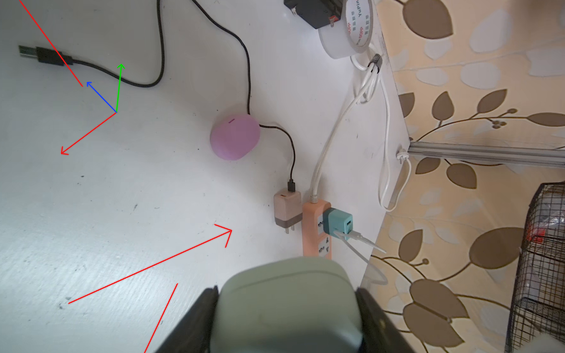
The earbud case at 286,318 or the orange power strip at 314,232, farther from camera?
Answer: the orange power strip
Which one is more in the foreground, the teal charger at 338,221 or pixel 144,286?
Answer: pixel 144,286
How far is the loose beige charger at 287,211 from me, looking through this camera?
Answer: ~31.4 cm
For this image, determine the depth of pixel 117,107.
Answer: ~18.3 cm
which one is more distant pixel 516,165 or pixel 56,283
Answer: pixel 516,165
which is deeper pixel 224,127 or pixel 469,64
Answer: pixel 469,64
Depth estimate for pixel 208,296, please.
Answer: ~8.7 cm
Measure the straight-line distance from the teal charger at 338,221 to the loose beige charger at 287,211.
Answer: ~9.3 cm
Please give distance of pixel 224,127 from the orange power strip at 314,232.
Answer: ~22.7 cm
